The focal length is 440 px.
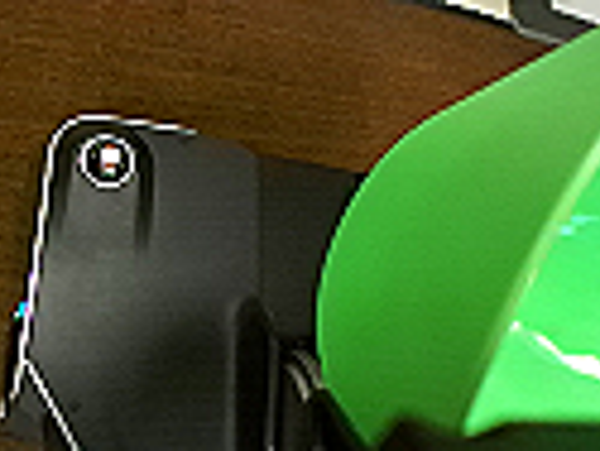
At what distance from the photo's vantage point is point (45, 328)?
382 millimetres

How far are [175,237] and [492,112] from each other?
38.8 cm

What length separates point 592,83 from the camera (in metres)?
0.10

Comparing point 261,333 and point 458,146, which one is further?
point 261,333

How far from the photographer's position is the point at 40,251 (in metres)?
0.39

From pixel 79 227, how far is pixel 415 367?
1.301 ft

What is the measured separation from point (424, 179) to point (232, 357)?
1.233 ft

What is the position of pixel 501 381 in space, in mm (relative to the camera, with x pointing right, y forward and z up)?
(75, 170, -59)

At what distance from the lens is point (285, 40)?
2.824ft

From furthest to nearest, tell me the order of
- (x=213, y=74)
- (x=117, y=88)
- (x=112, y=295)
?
(x=213, y=74)
(x=117, y=88)
(x=112, y=295)

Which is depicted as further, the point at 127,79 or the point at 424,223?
the point at 127,79

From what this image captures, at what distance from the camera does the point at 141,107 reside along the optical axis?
0.62 metres

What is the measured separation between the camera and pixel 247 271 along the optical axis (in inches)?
18.94

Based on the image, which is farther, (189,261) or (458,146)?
(189,261)

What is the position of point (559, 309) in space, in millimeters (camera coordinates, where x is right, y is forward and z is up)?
(96, 172, -32)

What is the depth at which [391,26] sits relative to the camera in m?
0.94

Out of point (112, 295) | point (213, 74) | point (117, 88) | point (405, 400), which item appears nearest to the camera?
point (405, 400)

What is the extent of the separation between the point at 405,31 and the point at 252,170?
0.61 meters

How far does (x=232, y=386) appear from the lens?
441mm

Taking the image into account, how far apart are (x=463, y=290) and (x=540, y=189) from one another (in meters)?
0.03

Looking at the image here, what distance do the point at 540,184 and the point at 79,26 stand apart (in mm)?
709

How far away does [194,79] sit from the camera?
28.55 inches

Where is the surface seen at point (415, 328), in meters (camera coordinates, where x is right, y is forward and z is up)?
(0.026, 0.102, -0.024)
